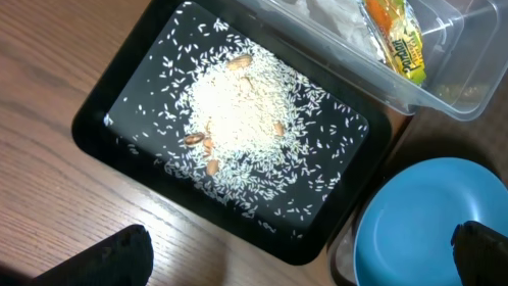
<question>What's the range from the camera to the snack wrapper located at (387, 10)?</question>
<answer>approximately 34 centimetres</answer>
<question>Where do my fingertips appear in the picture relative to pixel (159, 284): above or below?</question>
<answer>above</answer>
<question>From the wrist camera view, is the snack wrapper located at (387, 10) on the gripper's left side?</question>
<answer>nope</answer>
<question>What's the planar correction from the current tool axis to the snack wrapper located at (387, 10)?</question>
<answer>right: 9 centimetres, then up: 3 centimetres</answer>
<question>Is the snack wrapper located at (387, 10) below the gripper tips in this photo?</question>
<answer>nope</answer>
